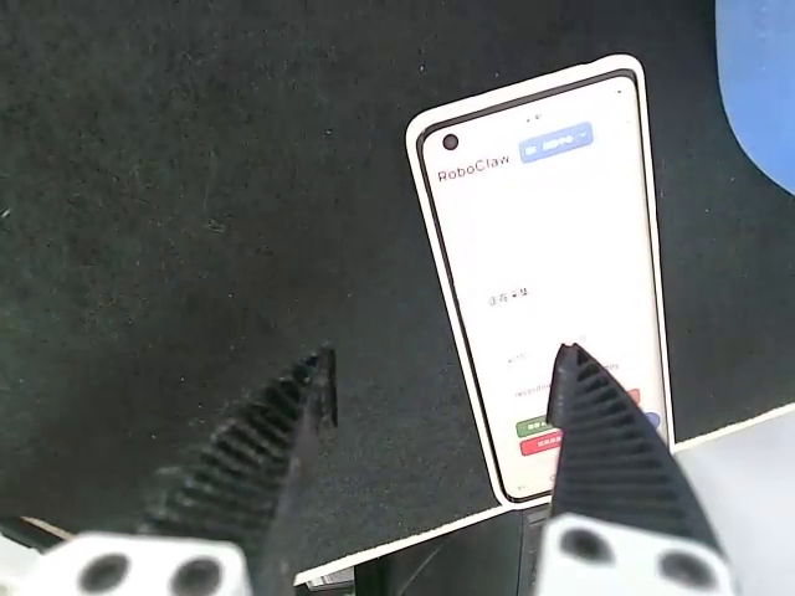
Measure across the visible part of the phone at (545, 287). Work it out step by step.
True size ≈ 7.4 cm
Edges: (446, 305), (660, 267)
Size in pixels = √((660 - 446)² + (305 - 267)²) = 217 px
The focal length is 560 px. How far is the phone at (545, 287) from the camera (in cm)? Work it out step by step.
Distance = focal length · true size / size in pixels = 560 · 7.4 / 217 = 19.1 cm
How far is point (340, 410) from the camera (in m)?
0.21
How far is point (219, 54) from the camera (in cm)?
16.2
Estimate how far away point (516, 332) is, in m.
0.20
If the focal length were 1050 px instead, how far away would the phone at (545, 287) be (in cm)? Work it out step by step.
Distance = focal length · true size / size in pixels = 1050 · 7.4 / 217 = 35.8 cm
